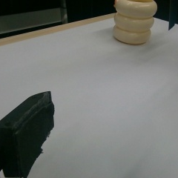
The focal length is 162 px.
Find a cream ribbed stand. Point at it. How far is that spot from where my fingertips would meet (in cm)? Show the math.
Where the fingertips would meet: at (121, 99), depth ≈ 11.4 cm
Cream ribbed stand: at (134, 20), depth ≈ 37.8 cm
Forward = object depth - fingertip depth = 37.8 - 11.4 = 26.4 cm
Right of the fingertips ≈ 5.4 cm
Down from the fingertips ≈ -17.0 cm
Total distance = √(forward² + right² + down²) = √(26.4² + 5.4² + (-17.0)²) = 31.9 cm
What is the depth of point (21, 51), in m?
0.356
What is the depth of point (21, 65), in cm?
31.2
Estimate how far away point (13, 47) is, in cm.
36.9
